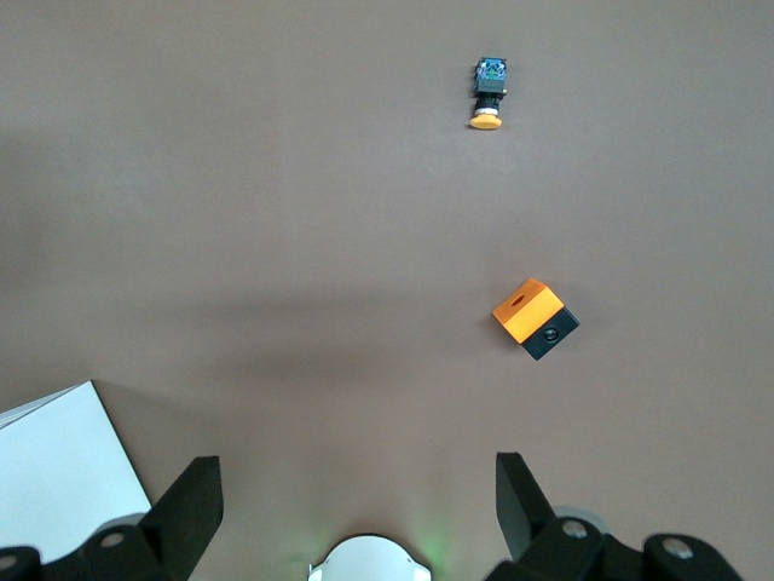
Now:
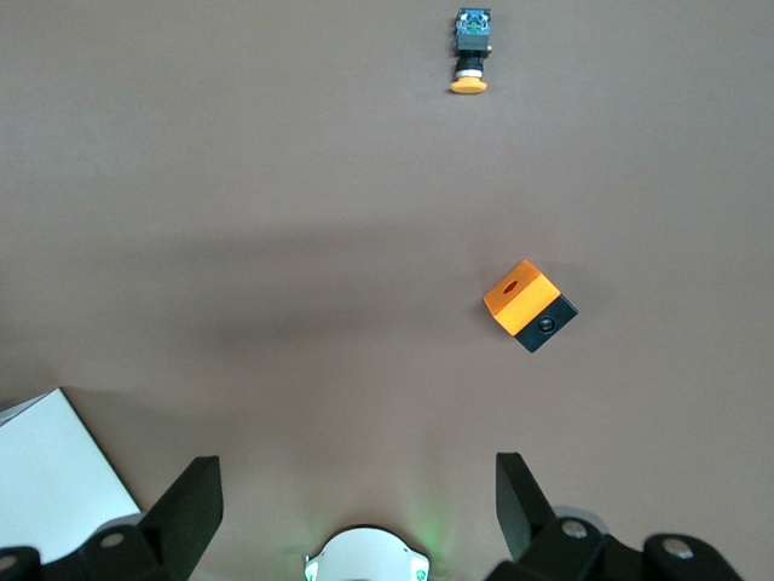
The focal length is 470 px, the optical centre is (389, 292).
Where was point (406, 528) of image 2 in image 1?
[410, 539]
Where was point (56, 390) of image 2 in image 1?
[87, 382]
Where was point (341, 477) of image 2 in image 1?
[350, 483]
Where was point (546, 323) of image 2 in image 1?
[550, 333]
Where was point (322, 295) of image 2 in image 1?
[344, 303]
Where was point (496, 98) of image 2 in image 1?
[508, 134]
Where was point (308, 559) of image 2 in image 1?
[312, 568]
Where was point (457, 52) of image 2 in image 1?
[477, 94]
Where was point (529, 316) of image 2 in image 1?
[534, 325]
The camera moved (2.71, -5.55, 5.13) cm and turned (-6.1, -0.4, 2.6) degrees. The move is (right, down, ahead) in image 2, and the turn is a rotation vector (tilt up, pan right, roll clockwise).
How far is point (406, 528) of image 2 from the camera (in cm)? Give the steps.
Match in image 1: (410, 539)
Lens distortion: small
With the camera's turn undone = (410, 539) rotated by (6.1, 0.4, -2.6) degrees = (422, 477)
Parallax in y = 477 − 528 = -51 px
Pixels from centre = 477 − 292 = 185 px
Depth = (focal length × move down − pixels from centre × move ahead) ÷ parallax = (470 × (-5.55) − 185 × 5.13) ÷ (-51) = (-2608.5 − 949.05) ÷ (-51) = -3557.55 ÷ (-51) = 69.8 cm
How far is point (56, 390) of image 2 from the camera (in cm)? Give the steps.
Match in image 1: (87, 382)
Lens distortion: small
With the camera's turn undone = (87, 382) rotated by (6.1, 0.4, -2.6) degrees = (100, 344)
Parallax in y = 344 − 390 = -46 px
Pixels from centre = 344 − 292 = 52 px
Depth = (focal length × move down − pixels from centre × move ahead) ÷ parallax = (470 × (-5.55) − 52 × 5.13) ÷ (-46) = (-2608.5 − 266.76) ÷ (-46) = -2875.26 ÷ (-46) = 62.5 cm
